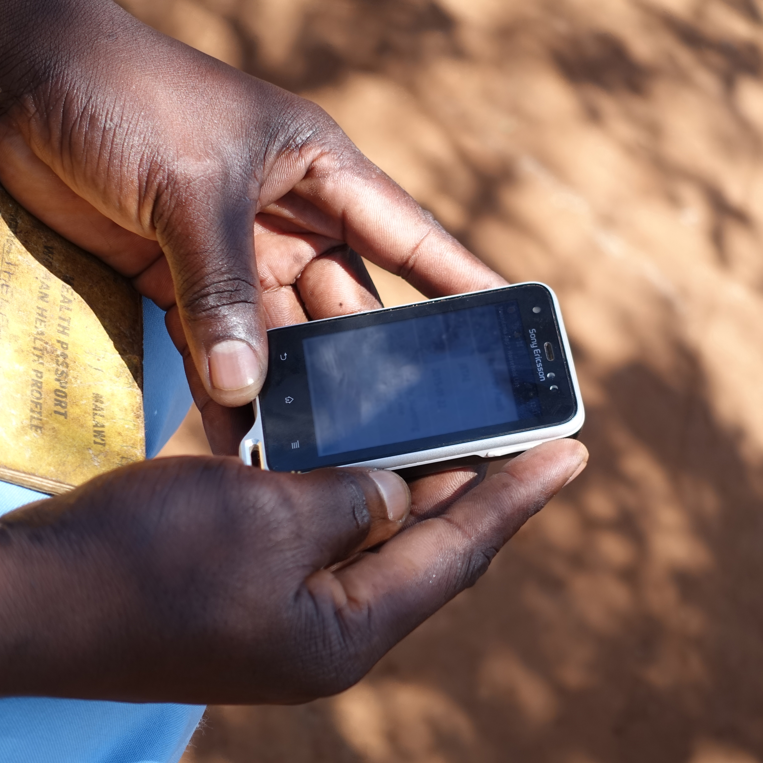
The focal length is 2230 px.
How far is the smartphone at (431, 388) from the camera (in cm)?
63.4
